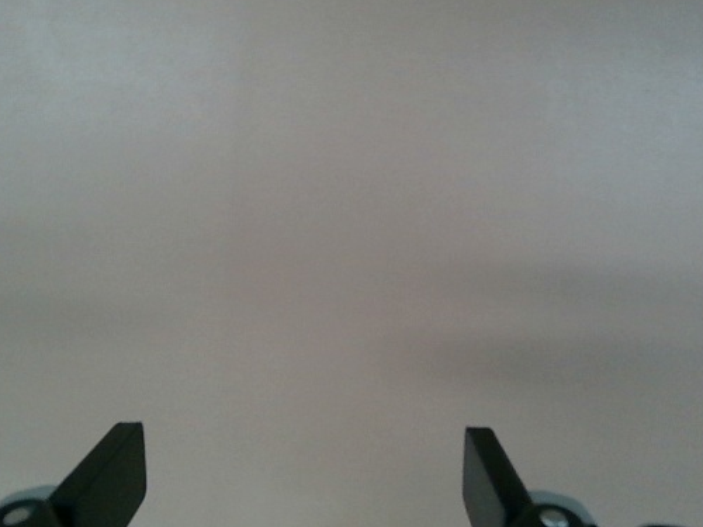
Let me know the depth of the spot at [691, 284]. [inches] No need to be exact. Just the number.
22

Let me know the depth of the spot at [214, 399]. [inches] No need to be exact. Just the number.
23

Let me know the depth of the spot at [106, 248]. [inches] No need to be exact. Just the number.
21

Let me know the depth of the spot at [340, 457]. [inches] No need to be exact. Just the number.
23

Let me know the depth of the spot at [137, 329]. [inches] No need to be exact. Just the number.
22

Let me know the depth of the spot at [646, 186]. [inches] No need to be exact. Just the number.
21

